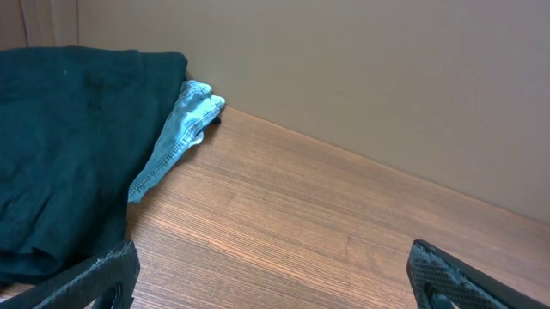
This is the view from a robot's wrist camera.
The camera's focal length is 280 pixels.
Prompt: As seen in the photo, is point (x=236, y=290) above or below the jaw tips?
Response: Point (x=236, y=290) appears below the jaw tips in the photo.

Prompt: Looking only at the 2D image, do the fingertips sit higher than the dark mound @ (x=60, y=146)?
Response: No.

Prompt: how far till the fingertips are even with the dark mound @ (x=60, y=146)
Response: Roughly 0.164 m ahead of the tips.

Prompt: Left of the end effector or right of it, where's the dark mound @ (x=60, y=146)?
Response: That's left.

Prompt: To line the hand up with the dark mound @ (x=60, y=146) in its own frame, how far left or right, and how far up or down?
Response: Shift 0.201 m left and 0.034 m down.

